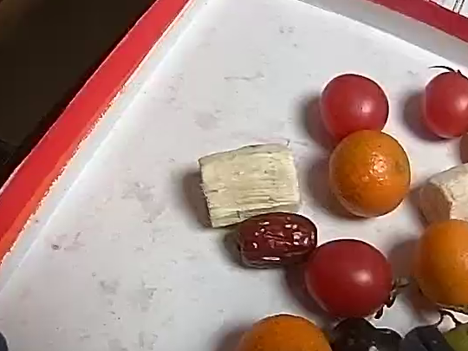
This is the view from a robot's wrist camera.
The estimated width of the dark red date at (269, 239) is 2 cm.
The estimate for the length of the dark red date at (269, 239) is 3 cm.
The estimated depth of the dark red date at (269, 239) from the camera is 19 cm.
